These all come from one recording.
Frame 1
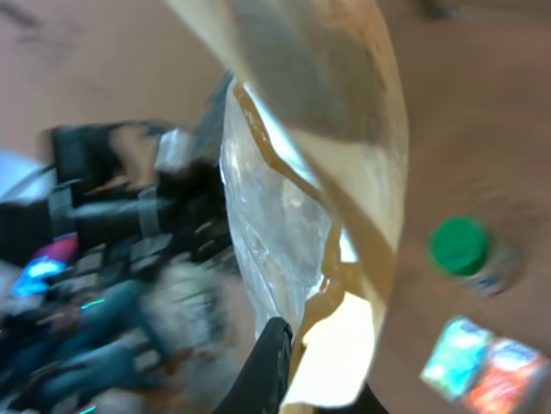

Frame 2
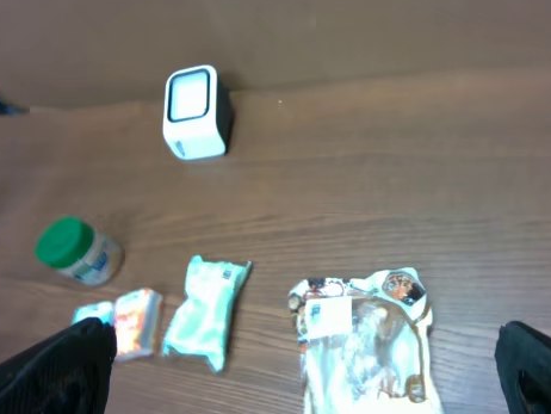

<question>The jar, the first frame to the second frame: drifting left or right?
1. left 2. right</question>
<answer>1.</answer>
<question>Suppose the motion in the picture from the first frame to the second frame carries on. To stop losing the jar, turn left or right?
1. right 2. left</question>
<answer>2.</answer>
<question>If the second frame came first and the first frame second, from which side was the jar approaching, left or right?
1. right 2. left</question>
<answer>2.</answer>
